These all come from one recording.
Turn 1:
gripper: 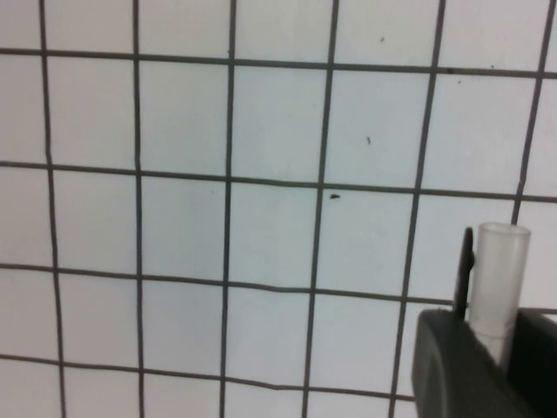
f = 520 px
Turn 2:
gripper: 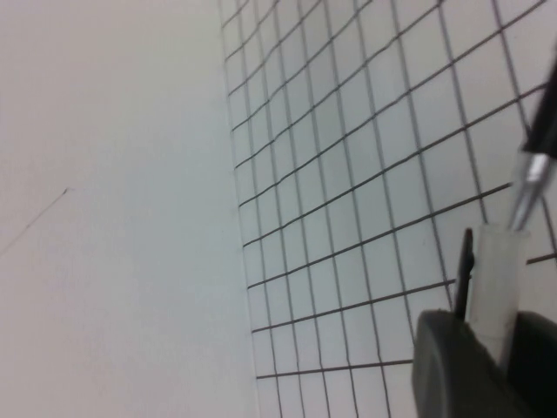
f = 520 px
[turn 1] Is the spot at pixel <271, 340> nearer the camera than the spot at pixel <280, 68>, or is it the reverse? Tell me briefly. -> The spot at pixel <280, 68>, by the look of it.
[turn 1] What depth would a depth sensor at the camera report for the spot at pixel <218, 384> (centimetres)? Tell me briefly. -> Roughly 33.7 centimetres from the viewpoint.
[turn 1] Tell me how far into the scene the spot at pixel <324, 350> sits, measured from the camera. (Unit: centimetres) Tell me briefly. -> Depth: 32.7 centimetres.
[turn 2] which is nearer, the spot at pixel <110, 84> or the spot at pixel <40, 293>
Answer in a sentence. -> The spot at pixel <40, 293> is in front.
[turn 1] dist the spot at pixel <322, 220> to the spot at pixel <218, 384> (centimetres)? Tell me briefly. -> About 12.7 centimetres, straight-line.
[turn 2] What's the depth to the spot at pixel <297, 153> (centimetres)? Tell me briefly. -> Depth: 53.0 centimetres.
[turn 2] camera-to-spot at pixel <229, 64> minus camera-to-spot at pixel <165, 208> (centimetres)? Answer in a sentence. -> It's 11.5 centimetres farther away.
